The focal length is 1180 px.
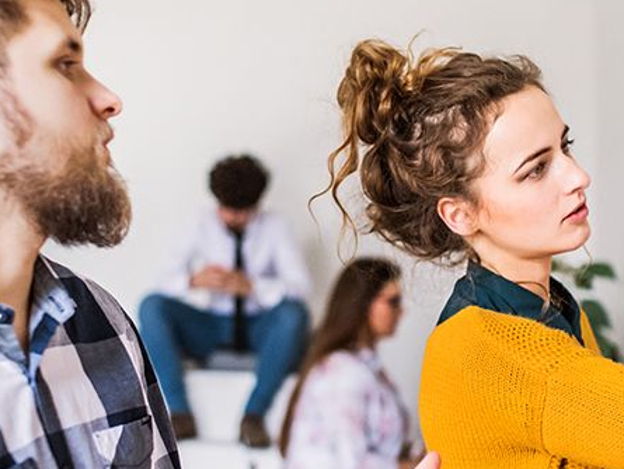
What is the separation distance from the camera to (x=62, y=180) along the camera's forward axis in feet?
3.78

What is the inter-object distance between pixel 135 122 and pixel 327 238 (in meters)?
1.10

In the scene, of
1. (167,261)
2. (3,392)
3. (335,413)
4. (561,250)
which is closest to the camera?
(3,392)

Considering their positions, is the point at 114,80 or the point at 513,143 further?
the point at 114,80

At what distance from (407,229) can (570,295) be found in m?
0.23

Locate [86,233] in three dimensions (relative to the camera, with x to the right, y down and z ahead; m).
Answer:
(-0.23, 0.00, 1.21)

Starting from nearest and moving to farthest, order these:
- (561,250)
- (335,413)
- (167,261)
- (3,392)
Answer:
1. (3,392)
2. (561,250)
3. (335,413)
4. (167,261)

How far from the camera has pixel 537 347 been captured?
1.29 meters

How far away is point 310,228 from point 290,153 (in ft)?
1.28

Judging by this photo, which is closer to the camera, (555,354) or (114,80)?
(555,354)

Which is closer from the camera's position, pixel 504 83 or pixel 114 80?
pixel 504 83

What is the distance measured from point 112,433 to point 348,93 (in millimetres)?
582

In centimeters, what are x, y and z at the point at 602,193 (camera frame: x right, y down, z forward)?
(119, -17, 492)

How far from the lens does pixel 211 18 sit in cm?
572

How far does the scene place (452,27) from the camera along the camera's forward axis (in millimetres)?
5500

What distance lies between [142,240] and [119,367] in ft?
15.1

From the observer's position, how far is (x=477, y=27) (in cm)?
549

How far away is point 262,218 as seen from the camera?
539cm

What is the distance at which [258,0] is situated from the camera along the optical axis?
18.6ft

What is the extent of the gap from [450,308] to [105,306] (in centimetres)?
42

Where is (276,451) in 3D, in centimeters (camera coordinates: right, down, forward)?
(-15, 90, 488)

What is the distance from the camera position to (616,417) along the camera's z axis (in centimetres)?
120

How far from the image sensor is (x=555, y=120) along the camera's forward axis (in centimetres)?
148
